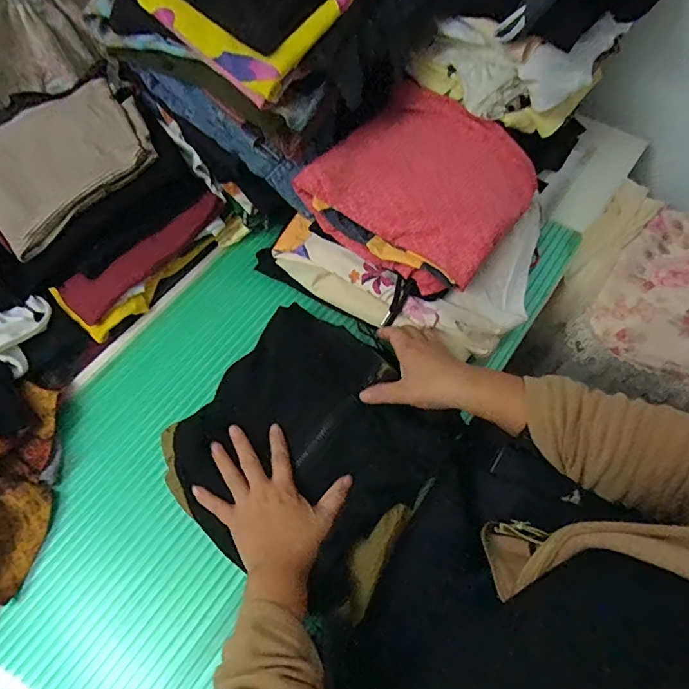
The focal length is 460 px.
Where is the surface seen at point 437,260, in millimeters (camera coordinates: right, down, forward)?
(104, -94, 523)

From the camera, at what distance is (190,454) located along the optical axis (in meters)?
0.50

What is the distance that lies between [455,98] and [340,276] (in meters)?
0.27

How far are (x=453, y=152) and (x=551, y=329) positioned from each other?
1.037 feet

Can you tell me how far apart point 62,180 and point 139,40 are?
0.656ft

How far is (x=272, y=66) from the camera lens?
0.45 m

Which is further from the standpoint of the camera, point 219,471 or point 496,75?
point 496,75

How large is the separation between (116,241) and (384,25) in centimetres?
41.9

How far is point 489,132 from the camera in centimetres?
57.3

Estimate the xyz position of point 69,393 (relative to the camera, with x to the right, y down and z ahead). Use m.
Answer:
(-0.338, 0.060, 0.565)

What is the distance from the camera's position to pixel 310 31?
1.504 ft

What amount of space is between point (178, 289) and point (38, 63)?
436mm

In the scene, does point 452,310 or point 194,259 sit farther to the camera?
point 194,259

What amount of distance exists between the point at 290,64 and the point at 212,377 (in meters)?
0.39

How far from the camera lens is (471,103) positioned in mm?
578

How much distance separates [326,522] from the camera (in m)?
0.46

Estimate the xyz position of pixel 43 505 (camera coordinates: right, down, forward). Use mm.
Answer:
(-329, 176, 502)

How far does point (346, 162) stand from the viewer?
1.863ft

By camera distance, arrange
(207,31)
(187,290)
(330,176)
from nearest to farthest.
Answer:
(207,31) → (330,176) → (187,290)

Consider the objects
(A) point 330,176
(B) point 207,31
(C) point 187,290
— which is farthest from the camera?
(C) point 187,290

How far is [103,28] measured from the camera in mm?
533

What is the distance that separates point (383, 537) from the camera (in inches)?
18.23
